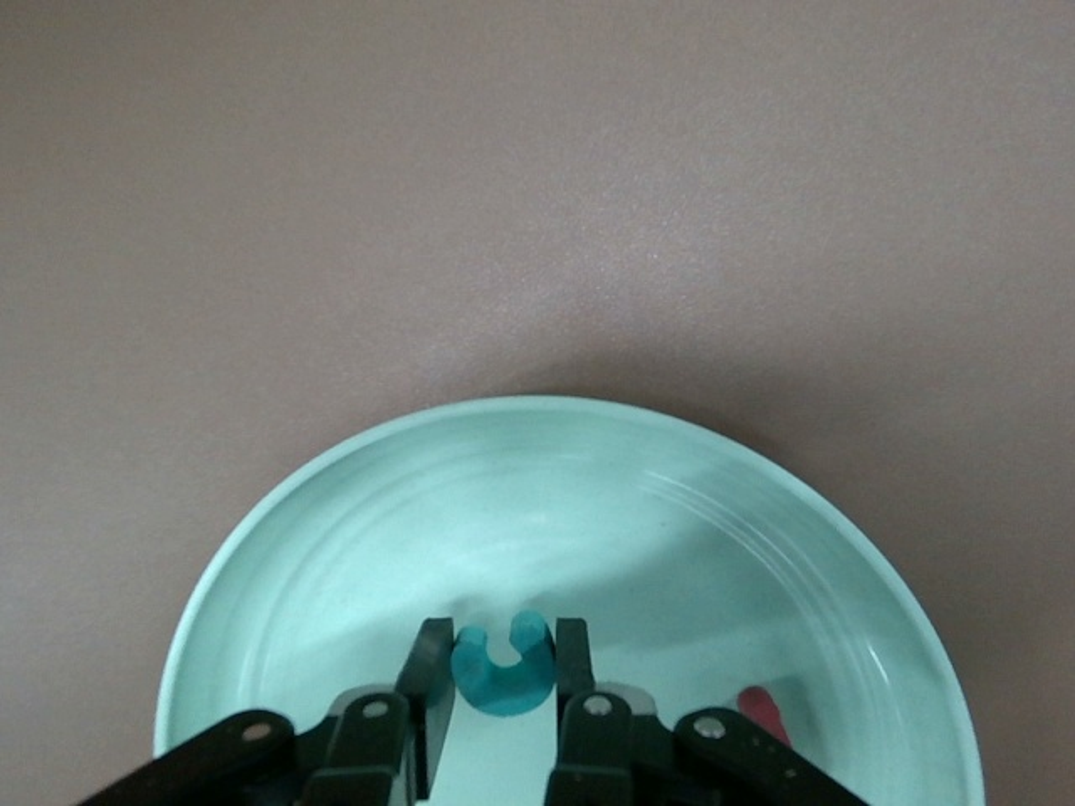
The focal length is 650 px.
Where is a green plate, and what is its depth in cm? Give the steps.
Position in the image: (718, 580)
Edges: (212, 563), (923, 616)
Size in pixels = √((923 - 212)² + (616 - 563)²) = 713 px
True size ≈ 16.4 cm
Depth = focal length × true size / size in pixels = 650 × 16.4 / 713 = 15.0 cm
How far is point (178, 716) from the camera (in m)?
0.165
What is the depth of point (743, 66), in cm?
15.6
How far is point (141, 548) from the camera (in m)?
0.184
